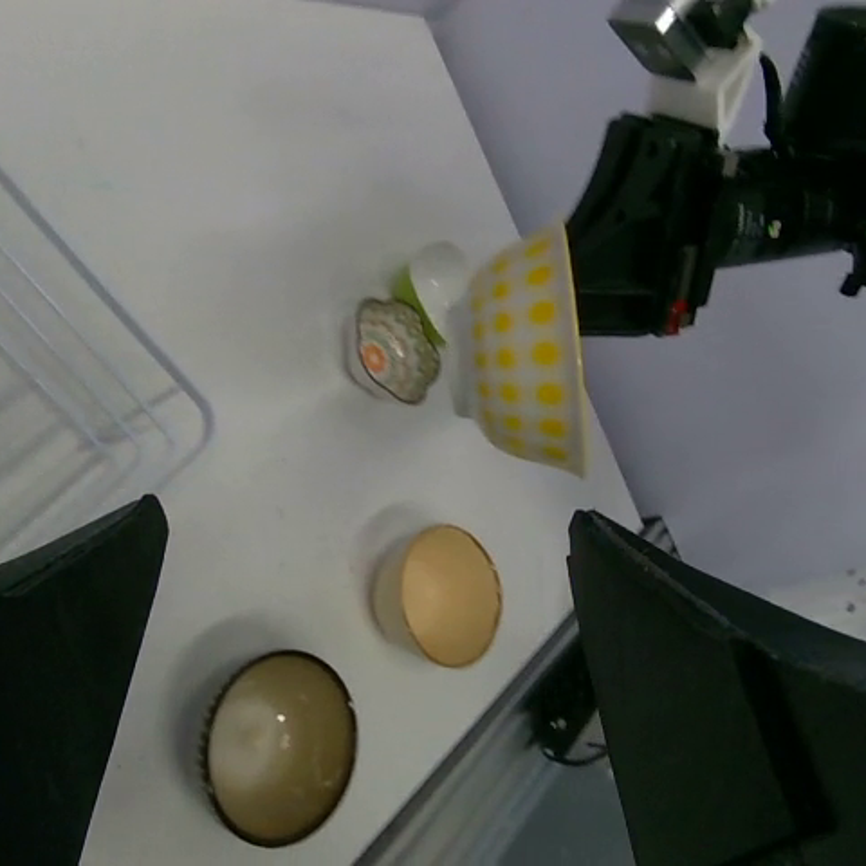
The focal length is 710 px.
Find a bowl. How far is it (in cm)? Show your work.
Position in the image: (280, 738)
Edges: (206, 730), (352, 767)
Size in the image = √((352 − 206)² + (767 − 730)²) = 151 px
True size ≈ 9.7 cm
Distance = focal length × true size / size in the image = 710 × 9.7 / 151 = 45.6 cm
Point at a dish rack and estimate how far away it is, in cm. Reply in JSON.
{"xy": [0, 406], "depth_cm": 42.2}
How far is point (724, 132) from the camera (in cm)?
32.9
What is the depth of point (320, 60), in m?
0.70
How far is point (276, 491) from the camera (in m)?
0.54
